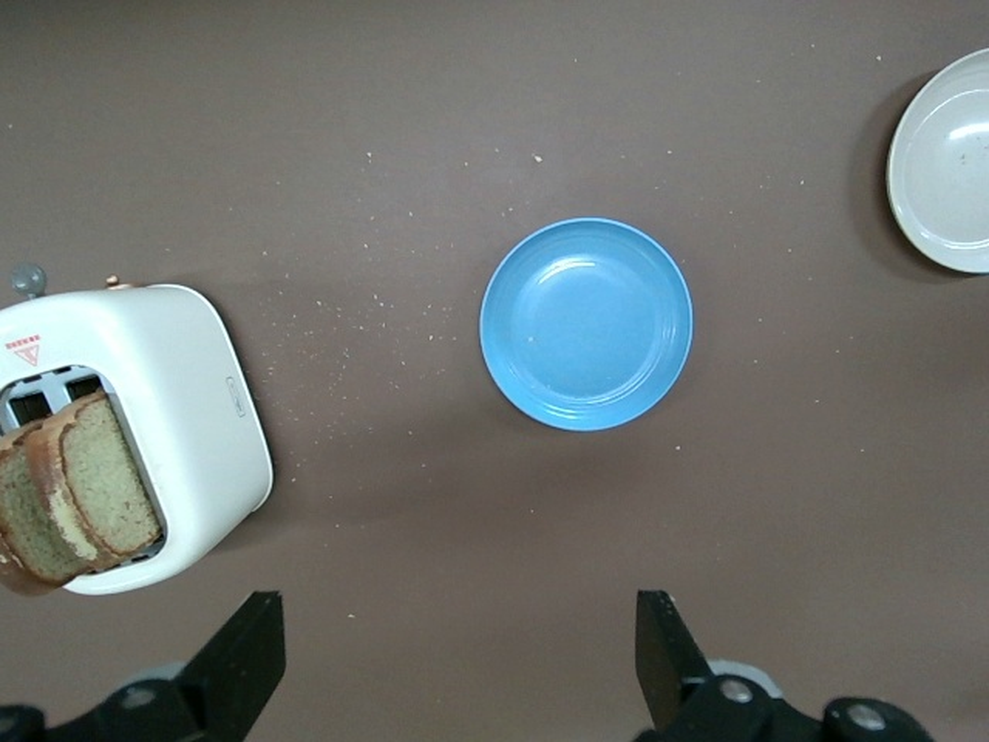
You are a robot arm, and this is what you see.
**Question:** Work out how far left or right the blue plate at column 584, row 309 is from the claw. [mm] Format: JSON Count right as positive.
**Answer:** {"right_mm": 90}

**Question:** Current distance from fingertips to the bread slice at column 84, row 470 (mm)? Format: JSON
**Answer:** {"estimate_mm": 328}

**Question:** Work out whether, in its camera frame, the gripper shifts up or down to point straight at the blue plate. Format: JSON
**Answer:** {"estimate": "up"}

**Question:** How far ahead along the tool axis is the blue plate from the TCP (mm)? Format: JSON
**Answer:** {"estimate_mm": 413}

